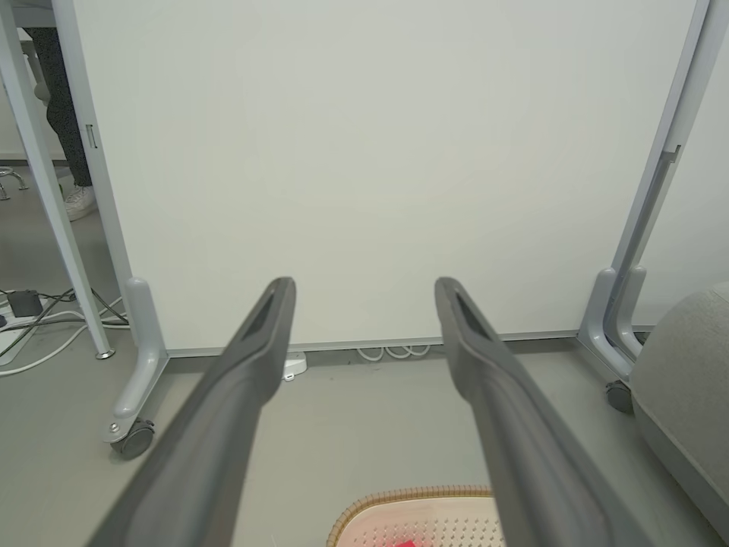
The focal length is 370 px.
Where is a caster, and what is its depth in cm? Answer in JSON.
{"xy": [132, 443], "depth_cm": 60.5}
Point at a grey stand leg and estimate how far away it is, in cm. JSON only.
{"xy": [153, 354], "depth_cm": 71.9}
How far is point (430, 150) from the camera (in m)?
0.639
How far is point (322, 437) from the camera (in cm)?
67.3
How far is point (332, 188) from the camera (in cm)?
64.7
